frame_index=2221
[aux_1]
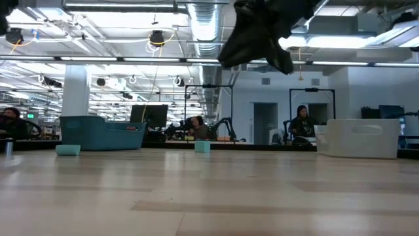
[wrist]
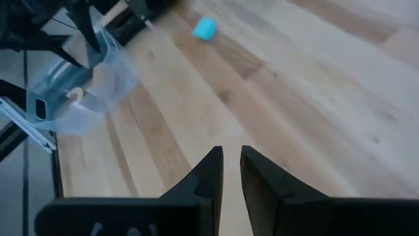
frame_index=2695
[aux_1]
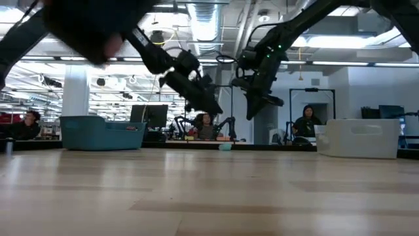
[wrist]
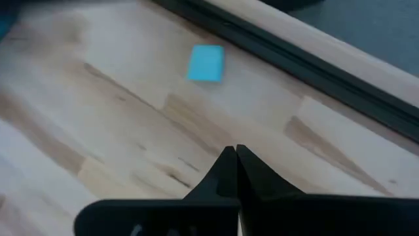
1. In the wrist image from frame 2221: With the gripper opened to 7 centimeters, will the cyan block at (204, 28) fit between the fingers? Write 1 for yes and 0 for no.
1
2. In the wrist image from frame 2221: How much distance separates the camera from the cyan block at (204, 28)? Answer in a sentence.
It's about 35.1 centimeters away.
